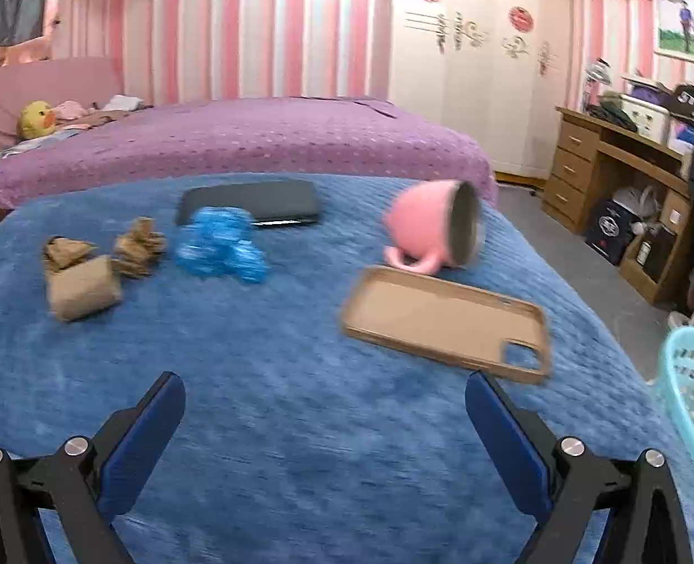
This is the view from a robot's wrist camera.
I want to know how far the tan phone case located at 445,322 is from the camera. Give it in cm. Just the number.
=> 23.7
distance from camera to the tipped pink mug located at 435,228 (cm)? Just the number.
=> 26.8
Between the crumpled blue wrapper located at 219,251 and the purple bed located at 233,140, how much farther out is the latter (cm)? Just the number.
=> 65.4
